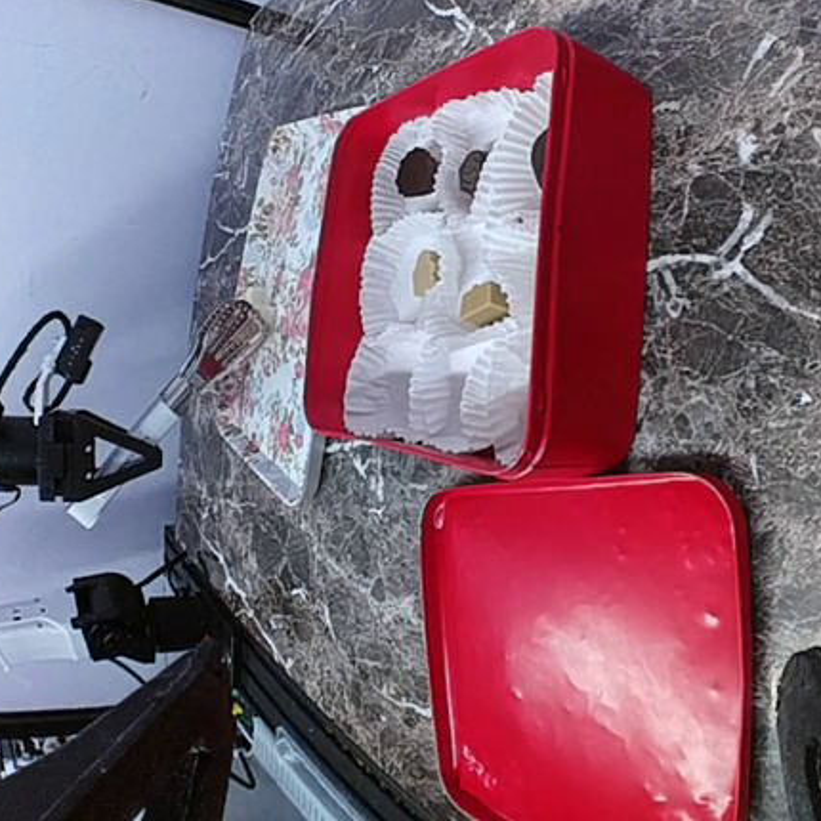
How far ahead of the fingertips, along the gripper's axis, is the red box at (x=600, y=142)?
19.7cm.
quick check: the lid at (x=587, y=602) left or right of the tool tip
Right.
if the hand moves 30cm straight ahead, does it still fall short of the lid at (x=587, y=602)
No.
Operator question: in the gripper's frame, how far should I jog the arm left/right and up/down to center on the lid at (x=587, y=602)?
3.5cm right / 12.2cm down.
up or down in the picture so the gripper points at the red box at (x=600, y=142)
Up.
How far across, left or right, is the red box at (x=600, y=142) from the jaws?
3.7cm right.
